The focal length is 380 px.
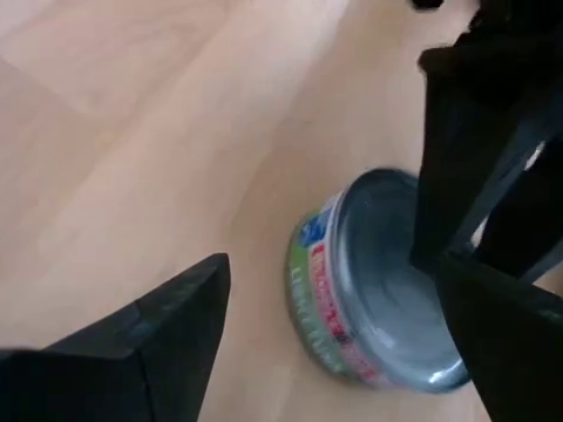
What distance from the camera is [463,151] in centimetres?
13.4

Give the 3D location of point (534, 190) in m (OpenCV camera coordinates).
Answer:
(0.114, -0.009, 0.168)

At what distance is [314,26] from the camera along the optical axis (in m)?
0.221

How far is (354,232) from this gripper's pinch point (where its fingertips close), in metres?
0.032

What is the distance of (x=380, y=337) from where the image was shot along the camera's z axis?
0.127 metres

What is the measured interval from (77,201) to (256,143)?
74mm

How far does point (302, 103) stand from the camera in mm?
188

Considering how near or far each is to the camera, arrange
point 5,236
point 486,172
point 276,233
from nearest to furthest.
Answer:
point 5,236
point 486,172
point 276,233

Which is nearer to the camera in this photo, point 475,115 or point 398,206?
point 475,115

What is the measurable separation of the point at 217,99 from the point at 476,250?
0.133 m

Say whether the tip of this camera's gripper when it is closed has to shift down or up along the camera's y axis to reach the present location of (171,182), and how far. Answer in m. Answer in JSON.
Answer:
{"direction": "up", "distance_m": 0.029}

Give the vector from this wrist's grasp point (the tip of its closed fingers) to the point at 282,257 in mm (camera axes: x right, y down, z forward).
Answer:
(-13, -1, 39)

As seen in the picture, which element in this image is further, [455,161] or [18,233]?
[455,161]

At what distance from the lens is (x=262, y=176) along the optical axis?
6.20 inches

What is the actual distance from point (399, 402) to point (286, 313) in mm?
62

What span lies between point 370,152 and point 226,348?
0.128 m

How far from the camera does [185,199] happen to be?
0.135 m

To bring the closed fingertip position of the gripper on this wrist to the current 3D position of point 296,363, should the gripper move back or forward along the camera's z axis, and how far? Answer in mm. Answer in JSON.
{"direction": "forward", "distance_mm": 25}

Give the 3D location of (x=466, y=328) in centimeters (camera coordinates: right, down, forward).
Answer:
(4.3, 2.8, 8.8)

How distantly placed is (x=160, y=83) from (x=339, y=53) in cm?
12.0

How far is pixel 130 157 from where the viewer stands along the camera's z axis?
13.0 cm

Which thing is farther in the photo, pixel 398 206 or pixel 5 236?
pixel 398 206

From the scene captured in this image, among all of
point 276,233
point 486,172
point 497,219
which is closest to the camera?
point 486,172

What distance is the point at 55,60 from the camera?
0.422 ft

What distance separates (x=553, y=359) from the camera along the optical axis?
62mm

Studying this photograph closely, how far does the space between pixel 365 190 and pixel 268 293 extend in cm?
5.3

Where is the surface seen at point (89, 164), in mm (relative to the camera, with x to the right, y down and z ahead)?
(-61, -15, 122)
